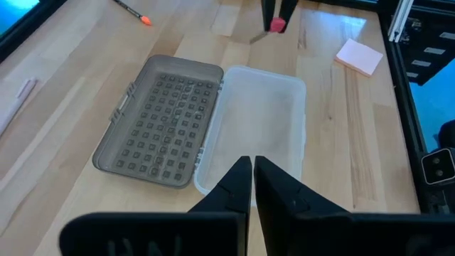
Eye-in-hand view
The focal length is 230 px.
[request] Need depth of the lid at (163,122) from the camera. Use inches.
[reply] approx. 14.0 inches
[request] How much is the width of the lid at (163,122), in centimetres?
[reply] approx. 13.6 centimetres
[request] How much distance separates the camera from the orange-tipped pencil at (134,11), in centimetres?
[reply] approx. 50.3 centimetres
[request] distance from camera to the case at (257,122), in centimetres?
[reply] approx. 37.6 centimetres
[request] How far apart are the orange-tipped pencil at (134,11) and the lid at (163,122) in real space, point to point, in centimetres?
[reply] approx. 31.0 centimetres
